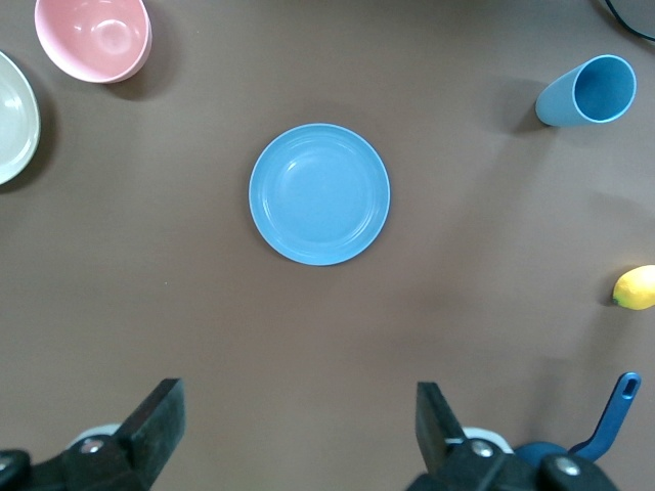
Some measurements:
Input: Return the name of the smaller real object: the blue plate located at (x=319, y=179) or the blue cup.
Output: blue cup
Input: Is it left or right that the lemon needs to move in order to be horizontally centred in the image?
Output: left
Input: Would a person carrying the blue cup over to the blue plate located at (x=319, y=179) have to move it toward the right or the left side of the photo?
Output: left
Input: To end up at the blue cup, should the pink bowl located at (x=98, y=40) be nudged left or right?
Output: right
